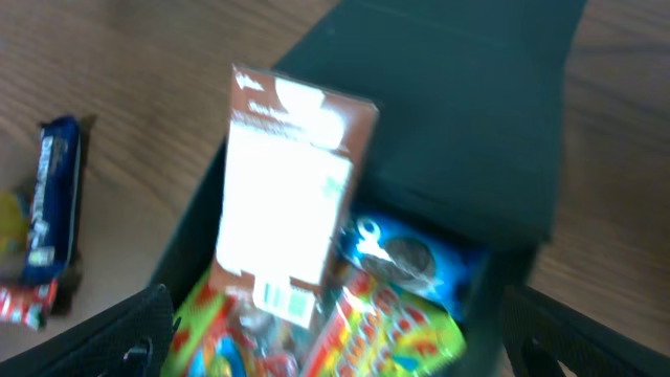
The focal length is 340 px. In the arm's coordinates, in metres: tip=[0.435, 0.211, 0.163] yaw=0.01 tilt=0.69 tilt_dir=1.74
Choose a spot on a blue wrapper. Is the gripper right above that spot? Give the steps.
Blue wrapper: pixel (54, 200)
Where the gripper would land: (358, 290)
Gap right in the picture ≈ -0.260 m
Gap up in the picture ≈ 0.069 m
Picture right, in the arm's axes = (cos(yaw), sin(yaw)) = (cos(0.01), sin(0.01)) = (1.000, 0.010)
Picture up, in the arm's axes = (-sin(yaw), cos(yaw)) = (-0.010, 1.000)
Move = gap right × picture right + gap up × picture up = -0.260 × (1.000, 0.010) + 0.069 × (-0.010, 1.000) = (-0.261, 0.066) m
Goal = tip + move = (0.435, 0.211) + (-0.261, 0.066) = (0.174, 0.277) m
Length of the move = √((-0.261)² + 0.066²) = 0.269 m
Lined up (within 0.02 m)? 0.269 ≥ 0.02, so no
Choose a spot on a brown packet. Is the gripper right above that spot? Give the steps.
Brown packet: pixel (300, 125)
Where the gripper would land: (358, 290)
Gap right in the picture ≈ -0.023 m
Gap up in the picture ≈ 0.081 m
Picture right, in the arm's axes = (cos(yaw), sin(yaw)) = (cos(0.01), sin(0.01)) = (1.000, 0.010)
Picture up, in the arm's axes = (-sin(yaw), cos(yaw)) = (-0.010, 1.000)
Move = gap right × picture right + gap up × picture up = -0.023 × (1.000, 0.010) + 0.081 × (-0.010, 1.000) = (-0.024, 0.081) m
Goal = tip + move = (0.435, 0.211) + (-0.024, 0.081) = (0.411, 0.292) m
Length of the move = √((-0.024)² + 0.081²) = 0.084 m
Lined up (within 0.02 m)? 0.084 ≥ 0.02, so no
